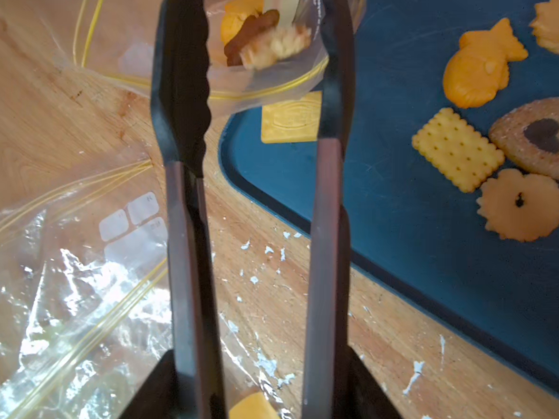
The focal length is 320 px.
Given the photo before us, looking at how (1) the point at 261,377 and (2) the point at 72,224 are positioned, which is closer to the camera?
(1) the point at 261,377

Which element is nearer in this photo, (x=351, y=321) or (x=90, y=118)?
(x=351, y=321)

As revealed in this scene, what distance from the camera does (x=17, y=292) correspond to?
0.828 ft

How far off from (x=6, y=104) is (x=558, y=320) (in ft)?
1.628

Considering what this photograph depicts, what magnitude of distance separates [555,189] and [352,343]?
0.494 feet

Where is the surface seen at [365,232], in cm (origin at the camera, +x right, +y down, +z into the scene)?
(5.8, 1.4, 22.6)

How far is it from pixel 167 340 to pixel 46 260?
0.121m

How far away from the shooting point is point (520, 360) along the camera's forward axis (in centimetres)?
20.1

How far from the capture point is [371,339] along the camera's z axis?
22.0cm

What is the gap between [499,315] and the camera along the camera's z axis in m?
0.206

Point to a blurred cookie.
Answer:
[274, 45]

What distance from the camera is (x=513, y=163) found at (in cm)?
21.4

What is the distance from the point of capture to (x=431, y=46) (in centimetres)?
23.3

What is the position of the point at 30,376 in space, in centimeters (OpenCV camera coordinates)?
(-17.7, 11.0, 22.5)

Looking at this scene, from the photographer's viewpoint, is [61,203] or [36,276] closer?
[36,276]

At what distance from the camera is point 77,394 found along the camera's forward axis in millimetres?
222

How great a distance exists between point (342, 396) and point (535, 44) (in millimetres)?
259

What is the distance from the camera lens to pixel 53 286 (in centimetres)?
24.9
